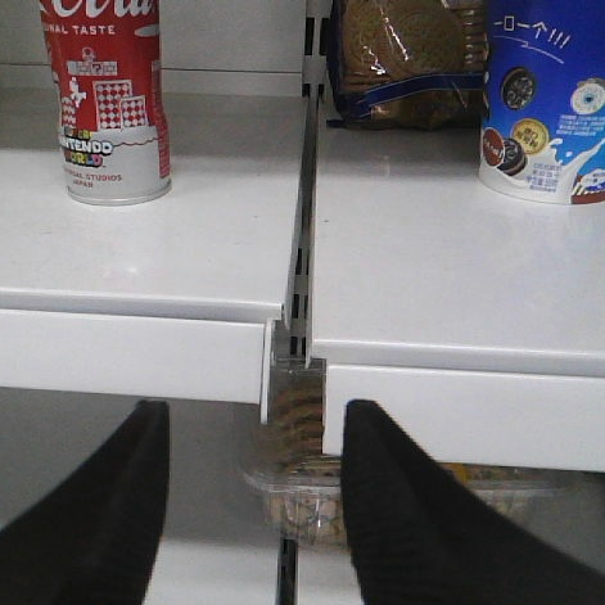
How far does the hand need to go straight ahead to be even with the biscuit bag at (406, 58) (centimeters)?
Roughly 31.8 cm.
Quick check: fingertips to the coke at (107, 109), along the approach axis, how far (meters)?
Roughly 0.193 m.
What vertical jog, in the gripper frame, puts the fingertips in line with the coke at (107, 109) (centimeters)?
4.4 cm up.
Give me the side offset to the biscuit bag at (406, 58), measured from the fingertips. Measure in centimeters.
9.6 cm to the right.
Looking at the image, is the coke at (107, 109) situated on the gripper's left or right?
Left.
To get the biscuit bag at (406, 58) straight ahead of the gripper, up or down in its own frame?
Up.
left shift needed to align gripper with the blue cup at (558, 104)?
No.
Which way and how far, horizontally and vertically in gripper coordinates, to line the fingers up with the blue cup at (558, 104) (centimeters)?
13.4 cm to the right / 4.6 cm up.
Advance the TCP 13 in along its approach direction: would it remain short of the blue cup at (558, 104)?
No.
